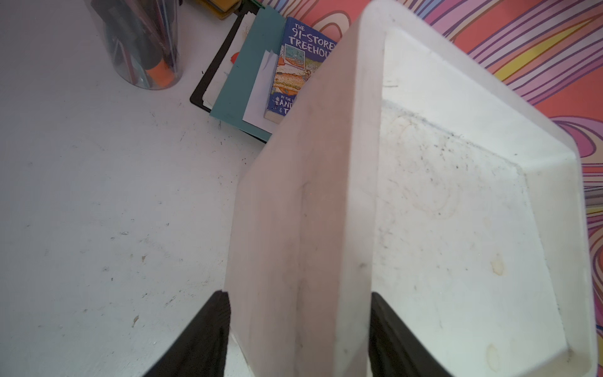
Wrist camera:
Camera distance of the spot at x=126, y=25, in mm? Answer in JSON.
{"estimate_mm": 221}

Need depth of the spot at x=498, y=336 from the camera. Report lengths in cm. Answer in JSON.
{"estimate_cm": 15}

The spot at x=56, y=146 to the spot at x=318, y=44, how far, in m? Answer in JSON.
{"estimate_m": 0.41}

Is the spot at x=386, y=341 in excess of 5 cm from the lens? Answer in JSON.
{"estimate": true}

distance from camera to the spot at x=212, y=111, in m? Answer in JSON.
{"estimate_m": 0.31}

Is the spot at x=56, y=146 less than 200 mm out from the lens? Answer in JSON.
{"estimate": false}

